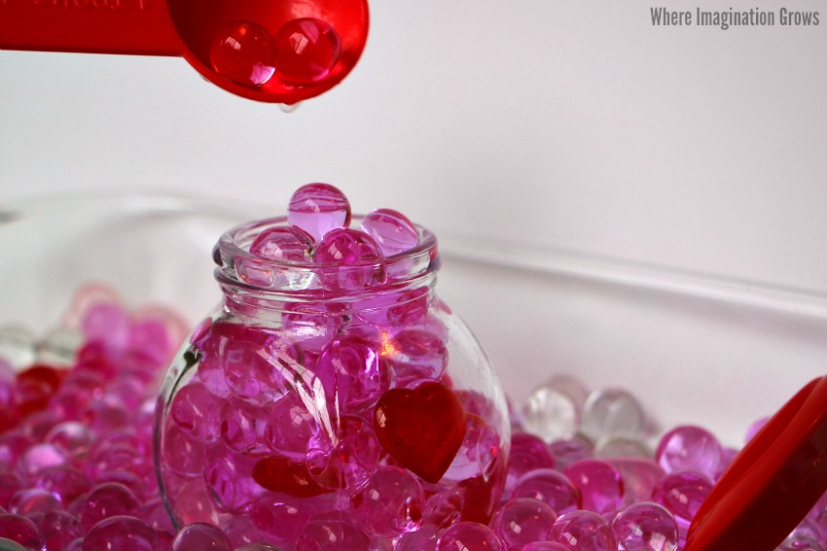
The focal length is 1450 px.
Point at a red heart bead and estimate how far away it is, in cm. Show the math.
Location: (421, 428)
Edges: (399, 389), (445, 470)
Size in the image = √((445 - 399)² + (470 - 389)²) = 93 px
Actual size ≈ 1.6 cm
Distance from the camera = focal length · actual size / size in the image = 1450 · 1.6 / 93 = 24.9 cm
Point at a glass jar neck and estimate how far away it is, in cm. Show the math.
Location: (316, 278)
Edges: (215, 274), (435, 276)
Size in the image = √((435 - 215)² + (276 - 274)²) = 220 px
Actual size ≈ 3.9 cm
Distance from the camera = focal length · actual size / size in the image = 1450 · 3.9 / 220 = 25.7 cm
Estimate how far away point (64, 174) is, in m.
0.415
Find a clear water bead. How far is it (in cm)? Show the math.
Location: (612, 414)
Edges: (583, 413), (645, 416)
Size in the image = √((645 - 583)² + (416 - 413)²) = 62 px
Actual size ≈ 1.4 cm
Distance from the camera = focal length · actual size / size in the image = 1450 · 1.4 / 62 = 32.7 cm
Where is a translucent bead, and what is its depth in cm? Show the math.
Location: (352, 372)
Edges: (333, 339), (371, 405)
Size in the image = √((371 - 333)² + (405 - 339)²) = 76 px
Actual size ≈ 1.3 cm
Distance from the camera = focal length · actual size / size in the image = 1450 · 1.3 / 76 = 24.8 cm
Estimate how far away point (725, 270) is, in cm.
32.4
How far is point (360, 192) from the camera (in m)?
0.376
